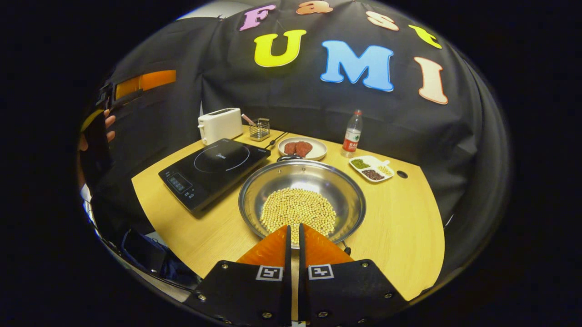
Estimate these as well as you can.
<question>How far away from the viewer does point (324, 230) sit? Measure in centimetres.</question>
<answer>27.4 cm.</answer>
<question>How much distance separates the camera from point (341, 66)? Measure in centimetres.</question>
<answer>49.9 cm.</answer>
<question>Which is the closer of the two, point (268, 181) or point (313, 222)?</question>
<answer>Point (313, 222).</answer>
